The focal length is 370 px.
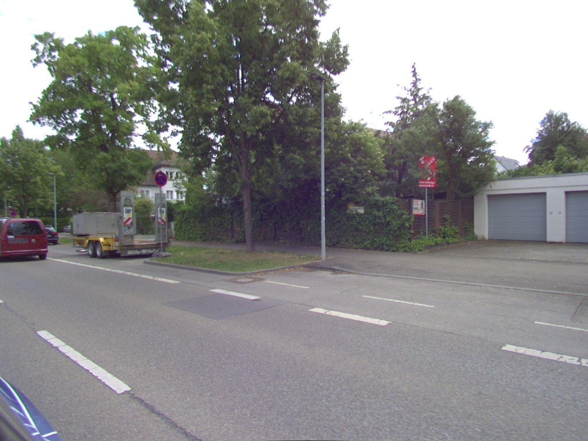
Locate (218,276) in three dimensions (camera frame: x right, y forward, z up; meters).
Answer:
(-2.10, 10.30, -1.51)

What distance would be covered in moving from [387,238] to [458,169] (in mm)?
4613

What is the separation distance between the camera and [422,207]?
1390 centimetres

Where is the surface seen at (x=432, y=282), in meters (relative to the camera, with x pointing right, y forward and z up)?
(3.28, 8.54, -1.43)

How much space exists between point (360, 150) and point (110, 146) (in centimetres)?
2013

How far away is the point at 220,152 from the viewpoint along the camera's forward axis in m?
15.9

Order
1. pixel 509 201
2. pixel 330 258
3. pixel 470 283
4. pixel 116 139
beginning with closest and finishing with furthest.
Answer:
1. pixel 470 283
2. pixel 330 258
3. pixel 509 201
4. pixel 116 139

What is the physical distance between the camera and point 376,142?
14408 mm

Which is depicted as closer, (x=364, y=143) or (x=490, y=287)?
(x=490, y=287)

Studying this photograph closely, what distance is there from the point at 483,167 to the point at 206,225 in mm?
16066

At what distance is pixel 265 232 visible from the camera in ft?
63.7

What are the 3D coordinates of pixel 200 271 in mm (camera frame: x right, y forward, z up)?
(-2809, 11238, -1490)

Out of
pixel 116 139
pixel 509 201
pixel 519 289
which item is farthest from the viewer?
pixel 116 139

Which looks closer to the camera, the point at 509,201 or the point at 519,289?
the point at 519,289

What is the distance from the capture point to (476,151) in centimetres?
1475

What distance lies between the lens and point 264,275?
10.1m

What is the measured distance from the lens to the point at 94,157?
961 inches

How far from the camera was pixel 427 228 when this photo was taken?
1394 cm

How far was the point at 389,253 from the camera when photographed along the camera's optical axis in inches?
518

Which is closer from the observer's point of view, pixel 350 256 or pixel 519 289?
pixel 519 289

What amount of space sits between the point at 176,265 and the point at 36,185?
37.5 metres

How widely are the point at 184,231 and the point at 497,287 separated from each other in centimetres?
2116

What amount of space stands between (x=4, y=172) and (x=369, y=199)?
41506 millimetres
